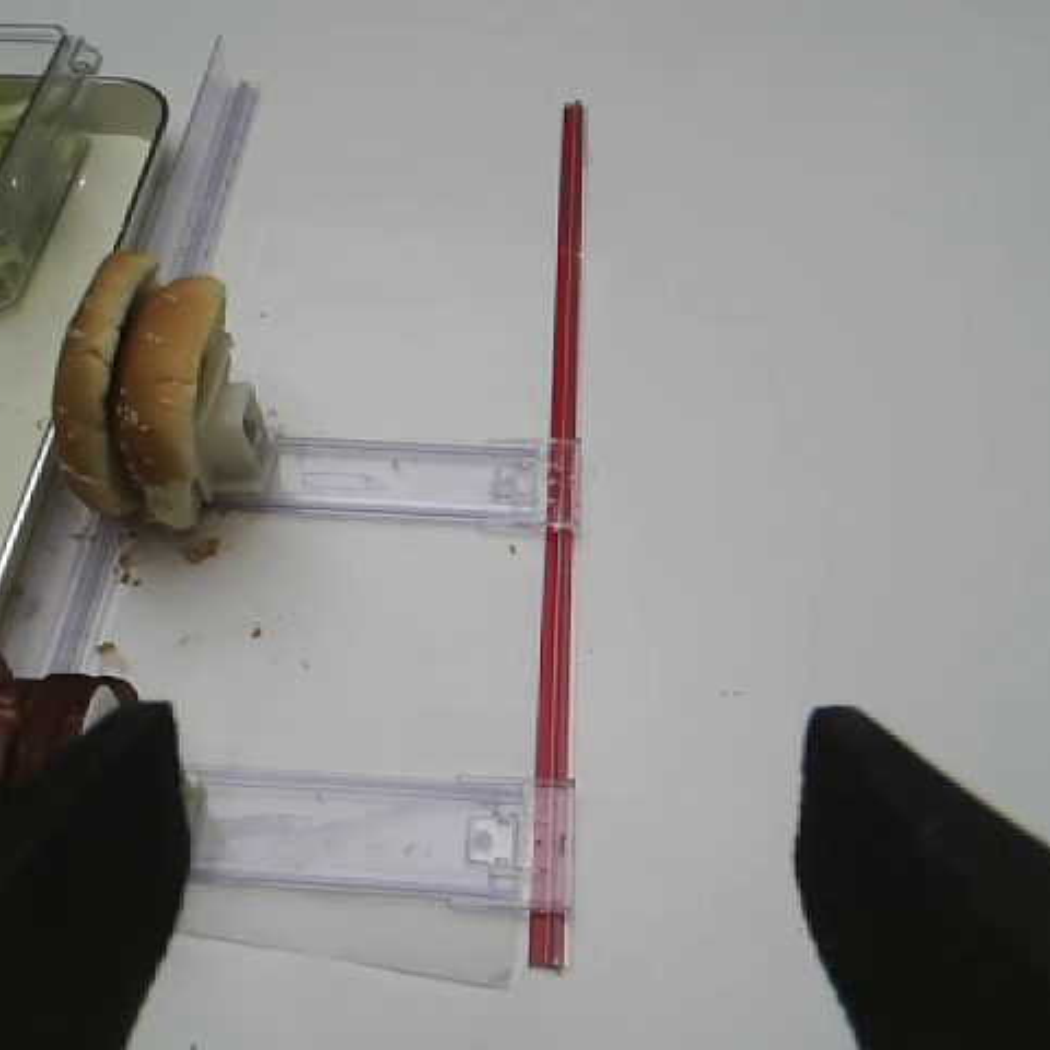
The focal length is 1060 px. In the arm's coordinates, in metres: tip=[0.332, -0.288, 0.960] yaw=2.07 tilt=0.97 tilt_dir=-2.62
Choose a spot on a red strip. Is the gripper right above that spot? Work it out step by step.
Red strip: at (558, 591)
Spot straight below the gripper: (508, 1047)
Offset right in the image ≈ 0.018 m
Offset up in the image ≈ 0.143 m
Image right, in the arm's axes = (cos(yaw), sin(yaw)) = (cos(2.07), sin(2.07)) = (-0.479, 0.878)
Image up, in the arm's axes = (-sin(yaw), cos(yaw)) = (-0.878, -0.479)
Move = offset right × image right + offset up × image up = 0.018 × (-0.479, 0.878) + 0.143 × (-0.878, -0.479) = (-0.134, -0.053) m
Target = tip + move = (0.332, -0.288) + (-0.134, -0.053) = (0.198, -0.341) m
Distance to move = √((-0.134)² + (-0.053)²) = 0.144 m
Lined up (within 0.02 m)? 0.144 ≥ 0.02, so no
